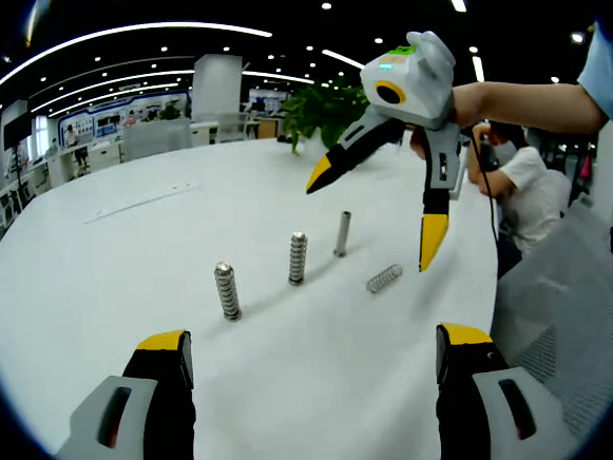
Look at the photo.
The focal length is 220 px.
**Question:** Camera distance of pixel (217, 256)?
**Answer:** 26.5 cm

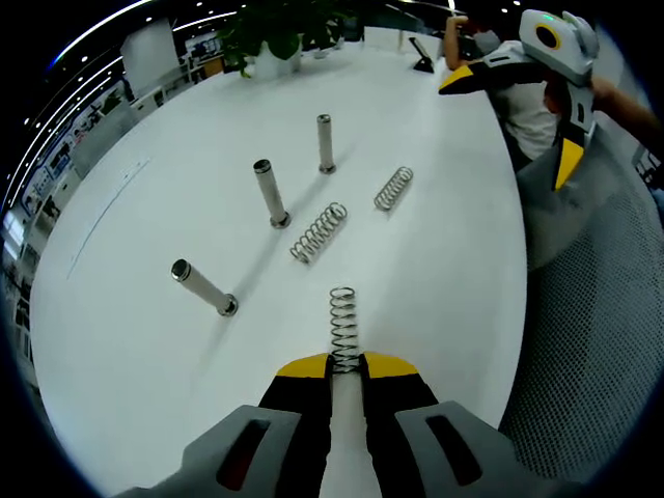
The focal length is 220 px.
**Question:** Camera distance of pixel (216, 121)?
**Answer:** 31.0 cm

